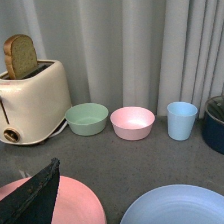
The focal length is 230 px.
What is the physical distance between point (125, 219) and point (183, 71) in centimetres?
41.2

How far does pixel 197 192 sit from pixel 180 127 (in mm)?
182

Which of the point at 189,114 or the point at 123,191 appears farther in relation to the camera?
the point at 189,114

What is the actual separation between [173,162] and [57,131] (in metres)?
0.312

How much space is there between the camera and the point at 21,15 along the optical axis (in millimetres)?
643

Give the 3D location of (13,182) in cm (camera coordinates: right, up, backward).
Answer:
(-17.6, -12.8, -41.6)

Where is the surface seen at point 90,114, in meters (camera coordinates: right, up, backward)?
(-0.063, -0.009, -0.669)

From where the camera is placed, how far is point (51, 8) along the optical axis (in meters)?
0.613

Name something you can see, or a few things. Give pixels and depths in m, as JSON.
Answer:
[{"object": "blue plate", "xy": [194, 220], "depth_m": 0.362}, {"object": "pink plate", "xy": [73, 215], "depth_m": 0.378}]

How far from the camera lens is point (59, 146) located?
0.567 meters

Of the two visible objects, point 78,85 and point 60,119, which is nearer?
point 60,119

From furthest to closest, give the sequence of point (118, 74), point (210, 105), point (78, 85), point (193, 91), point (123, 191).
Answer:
point (78, 85)
point (118, 74)
point (193, 91)
point (210, 105)
point (123, 191)

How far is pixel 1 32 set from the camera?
0.653 meters

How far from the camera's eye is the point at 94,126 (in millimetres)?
584

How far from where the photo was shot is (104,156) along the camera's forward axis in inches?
20.65

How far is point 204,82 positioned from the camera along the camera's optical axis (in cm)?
59.7

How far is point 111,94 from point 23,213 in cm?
64.1

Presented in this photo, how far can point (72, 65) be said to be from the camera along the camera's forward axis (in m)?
0.693
